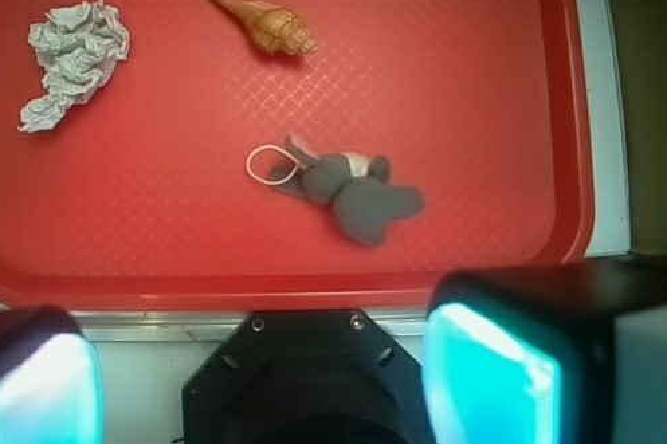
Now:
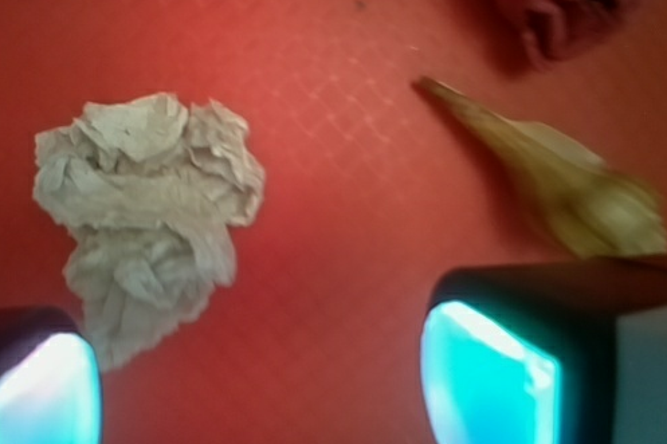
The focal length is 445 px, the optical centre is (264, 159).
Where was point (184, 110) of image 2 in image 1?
[89, 5]
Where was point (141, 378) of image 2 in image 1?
[78, 142]
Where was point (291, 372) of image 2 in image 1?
[152, 134]
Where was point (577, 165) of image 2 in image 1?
[260, 7]
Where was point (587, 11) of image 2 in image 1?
out of view
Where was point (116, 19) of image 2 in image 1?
out of view
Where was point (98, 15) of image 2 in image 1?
out of view
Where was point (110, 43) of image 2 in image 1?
out of view
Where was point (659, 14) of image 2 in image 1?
out of view
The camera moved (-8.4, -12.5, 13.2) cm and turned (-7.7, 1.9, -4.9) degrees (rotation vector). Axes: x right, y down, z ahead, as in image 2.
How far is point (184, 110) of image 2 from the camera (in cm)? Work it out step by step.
In image 1: (89, 5)
Lens distortion: small
Corrected for the turn = (89, 5) rotated by (7.7, -1.9, 4.9) degrees = (78, -85)
Parallax in y = -85 - 110 = -195 px
Pixels from centre = -85 - 159 = -244 px
Depth = (focal length * move down - pixels from centre * move ahead) / parallax = (445 * (-12.5) - (-244) * 13.2) / (-195) = (-5562.5 - (-3220.8)) / (-195) = -2341.7 / (-195) = 12.0 cm
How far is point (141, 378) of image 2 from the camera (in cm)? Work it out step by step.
In image 1: (78, 142)
Lens distortion: small
Corrected for the turn = (78, 142) rotated by (7.7, -1.9, 4.9) degrees = (62, 64)
Parallax in y = 64 - 378 = -314 px
Pixels from centre = 64 - 159 = -95 px
Depth = (focal length * move down - pixels from centre * move ahead) / parallax = (445 * (-12.5) - (-95) * 13.2) / (-314) = (-5562.5 - (-1254)) / (-314) = -4308.5 / (-314) = 13.7 cm
